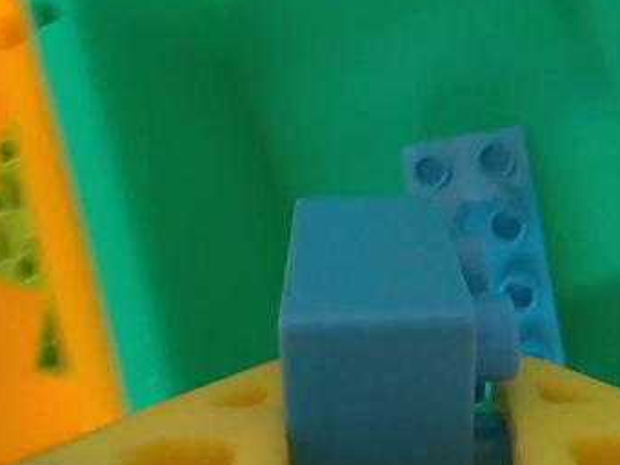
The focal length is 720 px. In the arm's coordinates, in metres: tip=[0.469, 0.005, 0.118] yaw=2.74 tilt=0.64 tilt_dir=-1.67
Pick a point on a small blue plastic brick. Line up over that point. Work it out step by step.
Small blue plastic brick: at (377, 380)
Where the gripper would land: (401, 397)
Gap right in the picture ~ 0.003 m
Gap up in the picture ~ 0.008 m
Picture right, in the arm's axes = (cos(yaw), sin(yaw)) = (cos(2.74), sin(2.74)) = (-0.920, 0.391)
Picture up, in the arm's axes = (-sin(yaw), cos(yaw)) = (-0.391, -0.920)
Move = gap right * picture right + gap up * picture up = 0.003 * (-0.920, 0.391) + 0.008 * (-0.391, -0.920) = (-0.006, -0.006) m
Goal = tip + move = (0.469, 0.005) + (-0.006, -0.006) = (0.463, -0.001) m
Distance to move = sqrt((-0.006)**2 + (-0.006)**2) = 0.008 m
Lined up before the move (within 0.02 m)? 0.008 < 0.02, so yes
